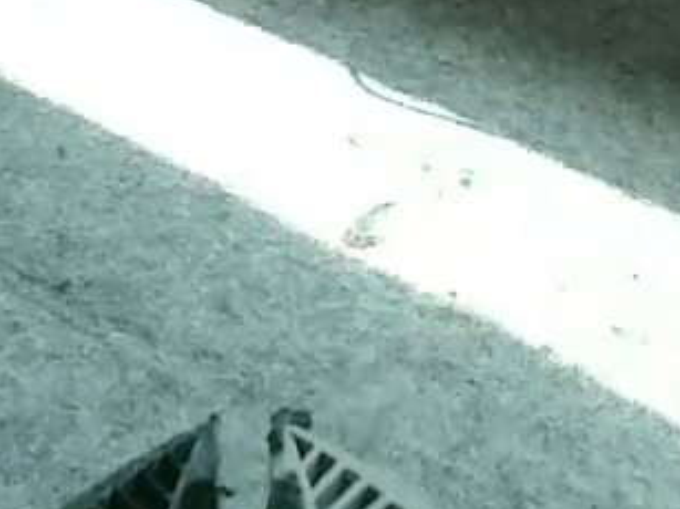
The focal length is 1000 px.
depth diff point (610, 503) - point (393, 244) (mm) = -44
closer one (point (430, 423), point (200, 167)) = point (430, 423)
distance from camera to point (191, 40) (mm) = 361
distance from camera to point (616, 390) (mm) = 302
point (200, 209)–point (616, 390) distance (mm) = 137
